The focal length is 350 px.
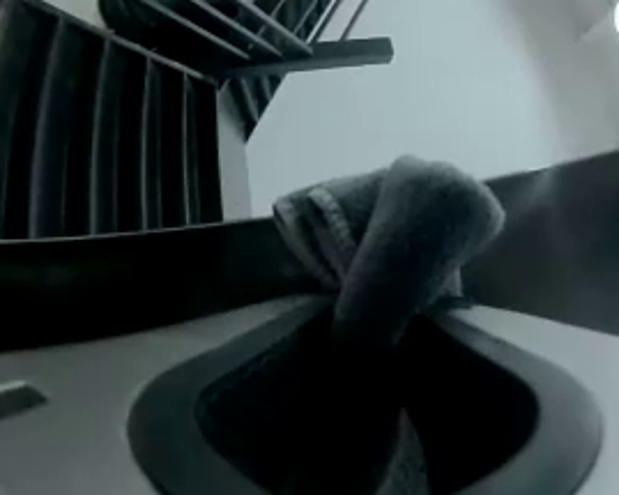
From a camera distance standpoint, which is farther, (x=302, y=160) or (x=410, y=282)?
(x=302, y=160)

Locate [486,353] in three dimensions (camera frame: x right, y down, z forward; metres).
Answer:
(0.038, 0.026, 0.075)

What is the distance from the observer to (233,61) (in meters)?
2.071

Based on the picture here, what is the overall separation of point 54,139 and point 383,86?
299.8 cm

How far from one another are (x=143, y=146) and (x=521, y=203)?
1.969 metres

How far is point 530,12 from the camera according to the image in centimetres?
315.9

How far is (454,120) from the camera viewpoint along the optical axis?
3284mm

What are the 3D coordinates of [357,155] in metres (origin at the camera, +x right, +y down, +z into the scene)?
(0.473, -0.900, 3.352)

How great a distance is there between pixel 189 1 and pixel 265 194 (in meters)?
2.093

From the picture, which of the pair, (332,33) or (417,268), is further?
(332,33)

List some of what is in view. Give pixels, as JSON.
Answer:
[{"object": "cloth", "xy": [403, 222]}]

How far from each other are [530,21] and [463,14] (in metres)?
1.012

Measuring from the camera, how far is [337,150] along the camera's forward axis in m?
3.361

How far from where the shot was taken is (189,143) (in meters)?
2.142

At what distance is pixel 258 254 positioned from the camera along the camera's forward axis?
155 millimetres

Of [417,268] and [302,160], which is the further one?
[302,160]

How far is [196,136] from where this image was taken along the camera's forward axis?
7.220 feet

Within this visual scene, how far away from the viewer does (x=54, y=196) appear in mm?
1419
